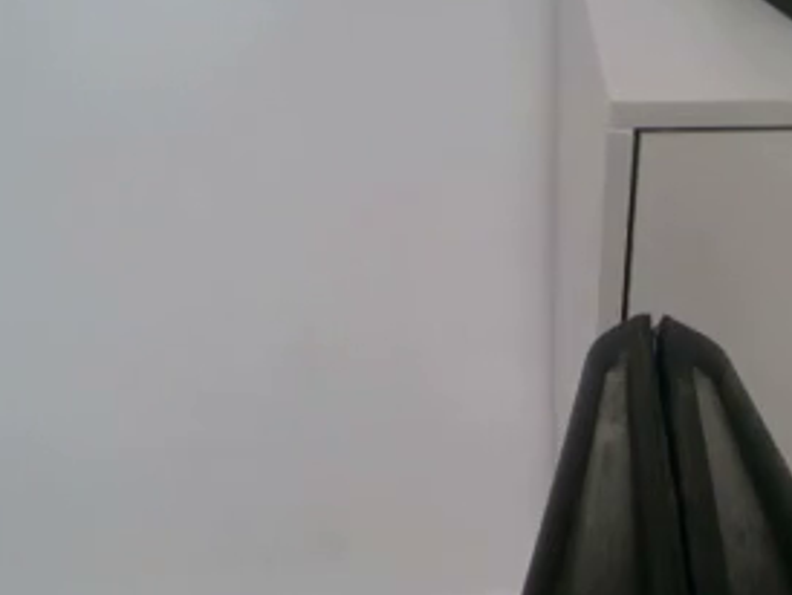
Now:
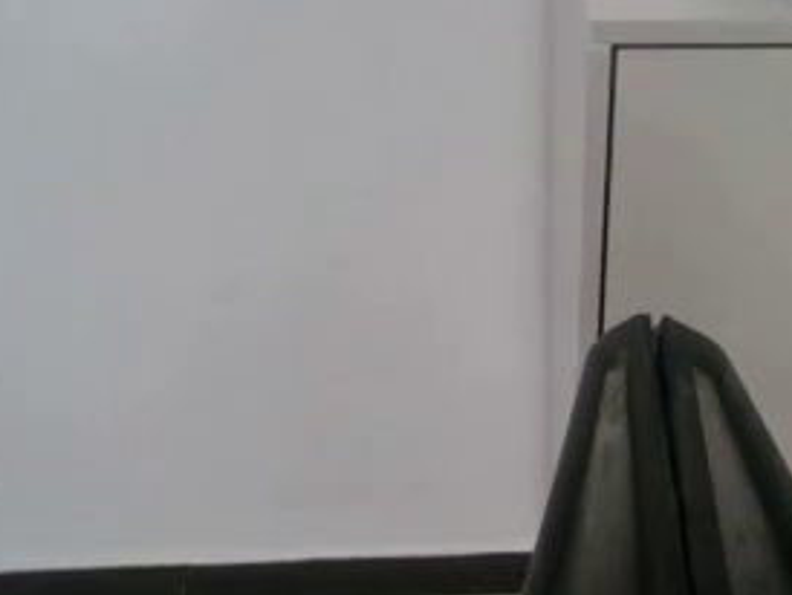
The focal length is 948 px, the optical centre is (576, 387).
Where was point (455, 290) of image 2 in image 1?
[453, 344]
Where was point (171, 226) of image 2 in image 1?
[148, 280]
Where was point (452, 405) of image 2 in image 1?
[450, 461]
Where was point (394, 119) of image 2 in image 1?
[387, 168]
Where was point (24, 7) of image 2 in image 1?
out of view
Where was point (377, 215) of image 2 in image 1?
[369, 267]
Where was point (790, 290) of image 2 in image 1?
out of view
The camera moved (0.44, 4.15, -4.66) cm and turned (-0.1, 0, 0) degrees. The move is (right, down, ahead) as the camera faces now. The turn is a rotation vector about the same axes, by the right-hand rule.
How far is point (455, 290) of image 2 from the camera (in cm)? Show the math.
Match in image 1: (453, 344)
Lens distortion: small
Corrected for the turn = (453, 344) rotated by (0.1, 0, 0) degrees = (453, 342)
Shift in y = 342 - 290 = 52 px
Pixels from centre = 342 - 387 = -45 px
Depth = (focal length × move down - pixels from centre × move ahead) / shift = (948 × 4.15 - (-45) × (-4.66)) / 52 = (3934.2 - 209.7) / 52 = 3724.5 / 52 = 71.6 cm
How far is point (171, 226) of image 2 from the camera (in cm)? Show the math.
Match in image 1: (148, 280)
Lens distortion: small
Corrected for the turn = (148, 280) rotated by (0.1, 0, 0) degrees = (148, 278)
Shift in y = 278 - 226 = 52 px
Pixels from centre = 278 - 387 = -109 px
Depth = (focal length × move down - pixels from centre × move ahead) / shift = (948 × 4.15 - (-109) × (-4.66)) / 52 = (3934.2 - 507.94) / 52 = 3426.26 / 52 = 65.9 cm
